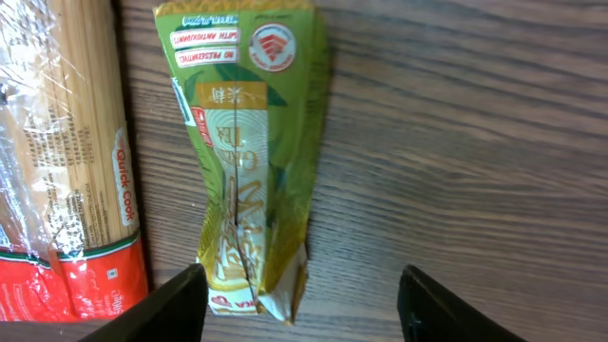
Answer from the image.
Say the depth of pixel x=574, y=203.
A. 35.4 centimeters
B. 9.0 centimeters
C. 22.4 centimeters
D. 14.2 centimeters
D. 14.2 centimeters
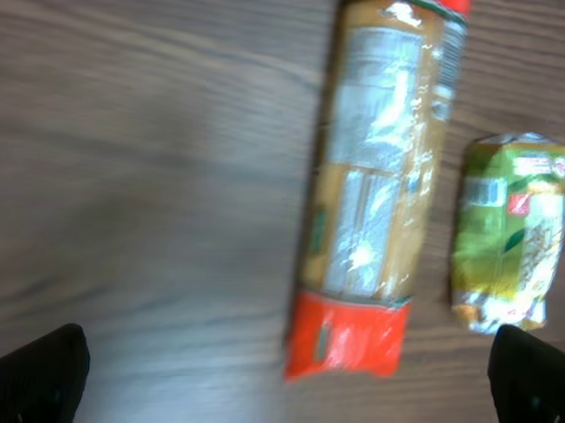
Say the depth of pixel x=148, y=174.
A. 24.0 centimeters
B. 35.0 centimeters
A. 24.0 centimeters
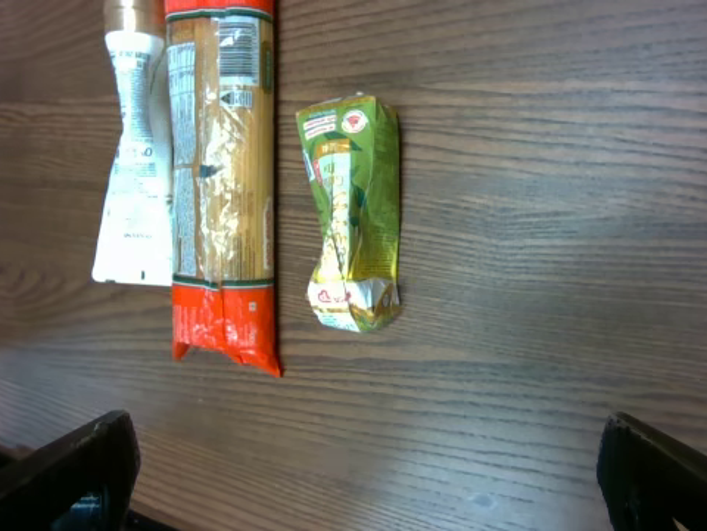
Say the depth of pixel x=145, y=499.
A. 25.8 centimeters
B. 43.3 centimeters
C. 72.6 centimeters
B. 43.3 centimeters
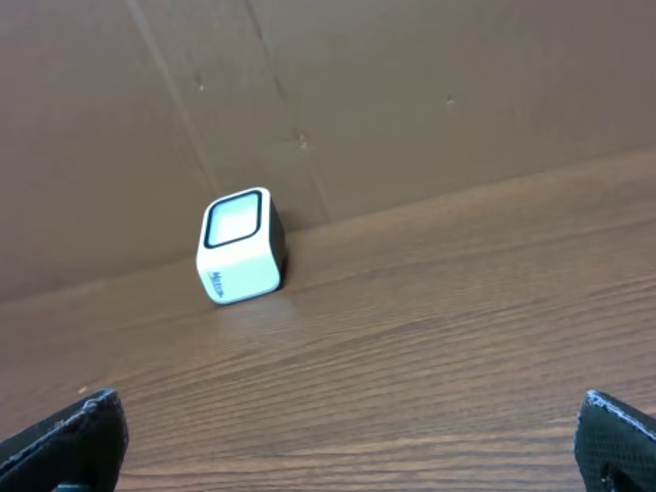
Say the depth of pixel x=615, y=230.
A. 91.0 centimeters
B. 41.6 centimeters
B. 41.6 centimeters
